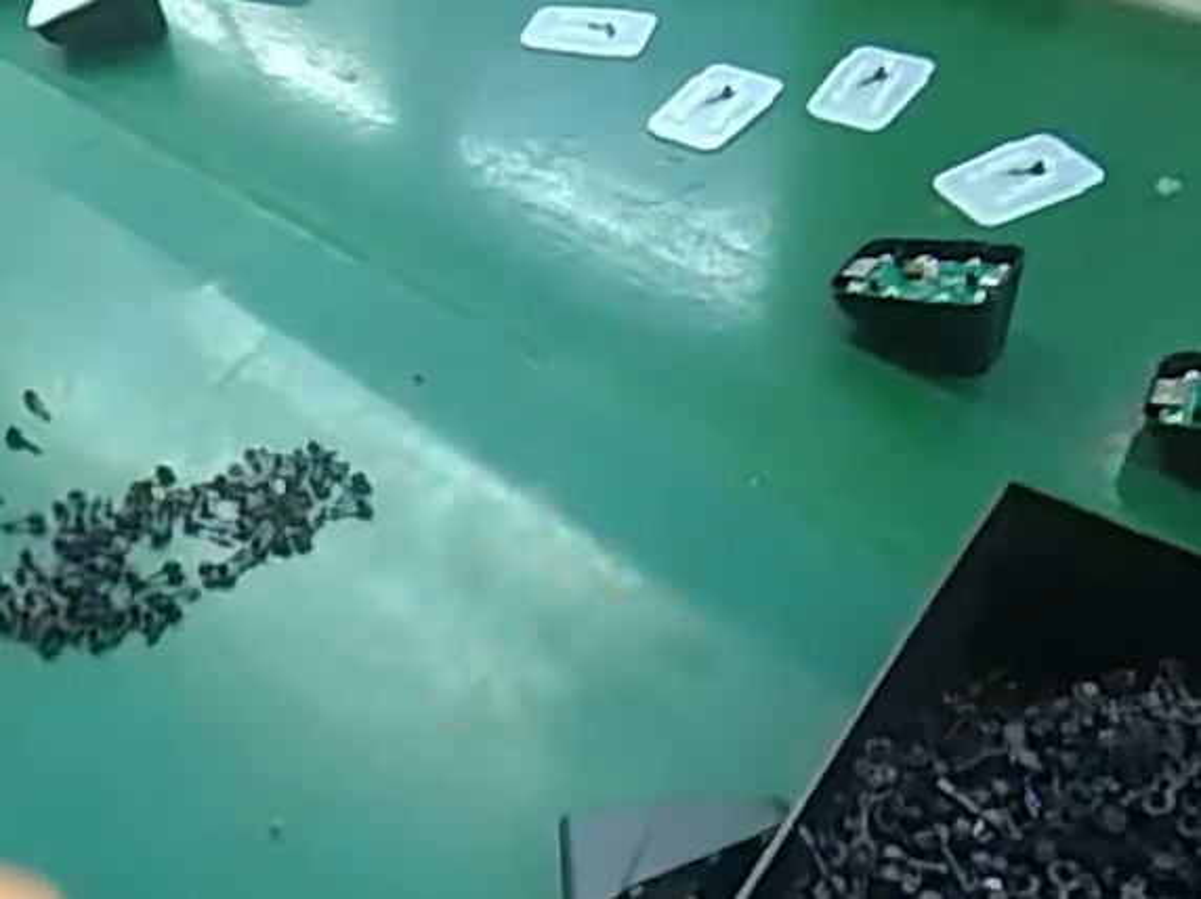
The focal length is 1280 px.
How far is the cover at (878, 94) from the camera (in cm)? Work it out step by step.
Endpoints: (807, 110), (935, 65)
Physical size: about 6.7 cm
Size in pixels = sqrt((935 - 807)^2 + (110 - 65)^2) = 136 px
Distance from the camera = focal length * physical size / size in pixels = 1280 * 6.7 / 136 = 63.1 cm
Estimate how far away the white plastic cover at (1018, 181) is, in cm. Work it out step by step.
Endpoints: (932, 188), (1104, 171)
Physical size: about 7.7 cm
Size in pixels = sqrt((1104 - 932)^2 + (188 - 171)^2) = 173 px
Distance from the camera = focal length * physical size / size in pixels = 1280 * 7.7 / 173 = 57.0 cm
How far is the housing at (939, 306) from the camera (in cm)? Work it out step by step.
Endpoints: (831, 287), (1019, 287)
Physical size: about 7.3 cm
Size in pixels = 1019 - 831 = 188 px
Distance from the camera = focal length * physical size / size in pixels = 1280 * 7.3 / 188 = 49.7 cm
